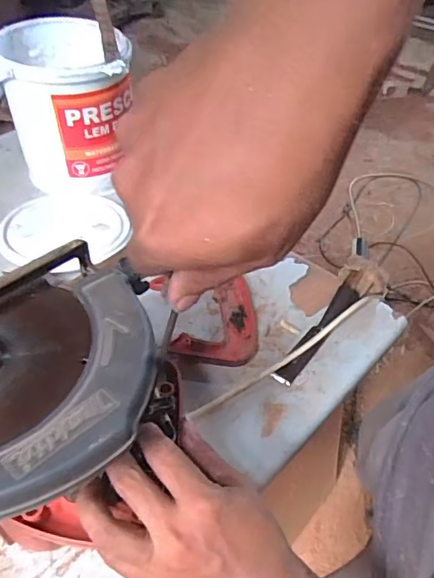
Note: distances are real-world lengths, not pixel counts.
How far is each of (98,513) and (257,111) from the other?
0.840 feet

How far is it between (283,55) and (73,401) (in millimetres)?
217

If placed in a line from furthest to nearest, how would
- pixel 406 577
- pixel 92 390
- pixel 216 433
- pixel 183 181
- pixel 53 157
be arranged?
pixel 53 157, pixel 216 433, pixel 406 577, pixel 92 390, pixel 183 181

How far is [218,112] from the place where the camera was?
191 mm

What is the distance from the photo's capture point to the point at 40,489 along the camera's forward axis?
0.27 m

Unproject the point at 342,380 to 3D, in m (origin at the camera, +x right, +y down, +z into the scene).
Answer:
(0.147, 0.108, 0.576)

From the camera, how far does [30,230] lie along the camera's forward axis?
28.61 inches

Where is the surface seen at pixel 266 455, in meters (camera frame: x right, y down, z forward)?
(0.052, 0.173, 0.509)

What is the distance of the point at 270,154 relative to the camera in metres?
0.19

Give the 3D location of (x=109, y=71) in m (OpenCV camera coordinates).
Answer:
(-0.132, -0.270, 0.674)

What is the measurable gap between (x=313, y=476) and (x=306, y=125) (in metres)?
1.20

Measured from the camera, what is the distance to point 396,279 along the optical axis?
1.68m

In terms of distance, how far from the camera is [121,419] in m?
0.29

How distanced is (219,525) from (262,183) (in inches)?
8.84

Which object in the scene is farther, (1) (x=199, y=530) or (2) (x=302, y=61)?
(1) (x=199, y=530)

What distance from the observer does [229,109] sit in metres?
0.19

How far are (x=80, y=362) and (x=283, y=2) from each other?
0.24m

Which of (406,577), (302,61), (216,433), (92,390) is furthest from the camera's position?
(216,433)

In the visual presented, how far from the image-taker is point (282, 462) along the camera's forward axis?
506 millimetres

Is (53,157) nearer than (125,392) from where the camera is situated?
No

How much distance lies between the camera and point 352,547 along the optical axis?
1.12 meters

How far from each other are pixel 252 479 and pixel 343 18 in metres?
0.42

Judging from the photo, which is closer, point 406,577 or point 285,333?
point 406,577
